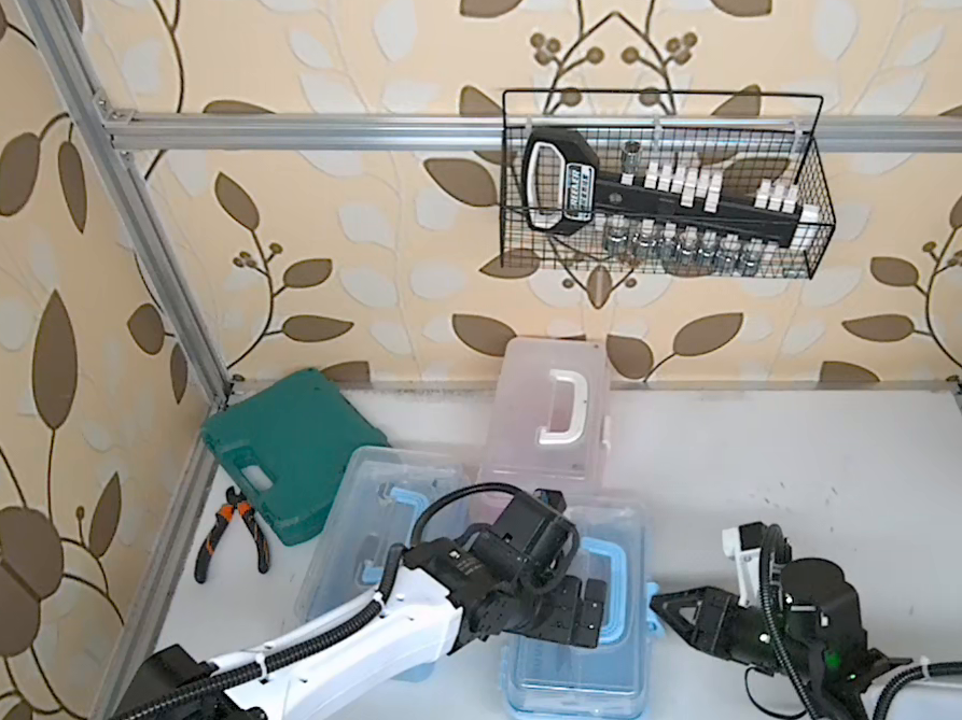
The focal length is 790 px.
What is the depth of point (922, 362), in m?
1.23
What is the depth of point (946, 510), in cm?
108.1
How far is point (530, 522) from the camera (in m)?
0.67
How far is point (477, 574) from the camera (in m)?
0.62
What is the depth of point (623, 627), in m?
0.84
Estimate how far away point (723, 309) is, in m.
1.15
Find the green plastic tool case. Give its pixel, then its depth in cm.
(291, 439), 109.2 cm
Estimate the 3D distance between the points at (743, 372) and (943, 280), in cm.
30.3
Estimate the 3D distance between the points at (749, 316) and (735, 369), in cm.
10.2
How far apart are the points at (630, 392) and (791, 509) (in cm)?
30.6
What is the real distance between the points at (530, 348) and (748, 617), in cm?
50.1
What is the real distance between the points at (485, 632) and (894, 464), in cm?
75.7
